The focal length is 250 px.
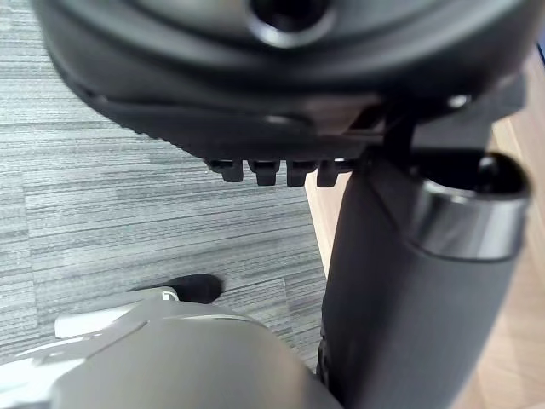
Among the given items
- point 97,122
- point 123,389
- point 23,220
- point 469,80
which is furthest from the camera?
point 97,122

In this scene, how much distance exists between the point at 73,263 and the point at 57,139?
0.828 ft

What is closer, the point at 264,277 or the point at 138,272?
the point at 138,272

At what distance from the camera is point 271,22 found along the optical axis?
0.125 ft

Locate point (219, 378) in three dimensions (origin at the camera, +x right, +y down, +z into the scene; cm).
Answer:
(-1.8, 4.5, 7.0)

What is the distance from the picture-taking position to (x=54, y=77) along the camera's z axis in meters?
0.525

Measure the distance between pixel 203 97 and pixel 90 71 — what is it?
0.83 inches

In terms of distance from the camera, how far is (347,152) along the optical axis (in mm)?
65

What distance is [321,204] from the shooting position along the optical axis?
637mm

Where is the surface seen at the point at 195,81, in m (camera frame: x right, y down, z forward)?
(-0.016, -0.024, 0.045)

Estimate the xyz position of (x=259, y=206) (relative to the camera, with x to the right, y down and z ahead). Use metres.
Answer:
(-0.060, -0.027, 0.626)

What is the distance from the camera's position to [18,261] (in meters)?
0.453

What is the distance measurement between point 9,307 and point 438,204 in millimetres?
665

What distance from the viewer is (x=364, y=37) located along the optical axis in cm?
3.8

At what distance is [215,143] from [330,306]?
53 millimetres

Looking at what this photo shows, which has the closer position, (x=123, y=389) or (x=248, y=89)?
(x=248, y=89)

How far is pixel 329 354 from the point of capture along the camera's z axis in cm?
6.5

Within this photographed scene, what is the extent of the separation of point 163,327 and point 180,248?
503 millimetres

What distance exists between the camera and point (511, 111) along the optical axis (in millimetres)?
43

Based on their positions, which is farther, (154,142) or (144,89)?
(154,142)

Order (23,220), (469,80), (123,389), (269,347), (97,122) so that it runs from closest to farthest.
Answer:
1. (469,80)
2. (123,389)
3. (269,347)
4. (23,220)
5. (97,122)

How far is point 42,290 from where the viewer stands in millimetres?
458

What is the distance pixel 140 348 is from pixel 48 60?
29.14 inches
